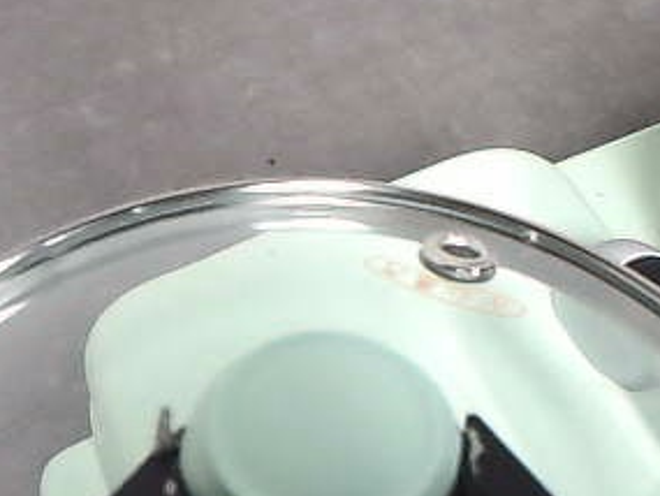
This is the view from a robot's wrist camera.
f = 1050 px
**Depth check: which is nearer the camera, pixel (524,137) or pixel (631,163)? Answer in a sentence.**
Of the two, pixel (524,137) and pixel (631,163), the one nearest the camera is pixel (631,163).

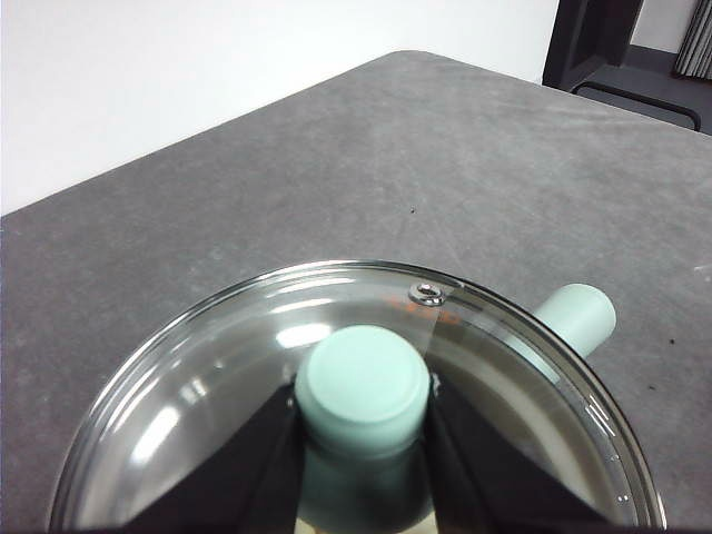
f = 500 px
**Depth check: which is nearer the camera, pixel (8,401) or pixel (425,415)? Answer in a sentence.**
Of the two, pixel (8,401) and pixel (425,415), the one nearest the camera is pixel (425,415).

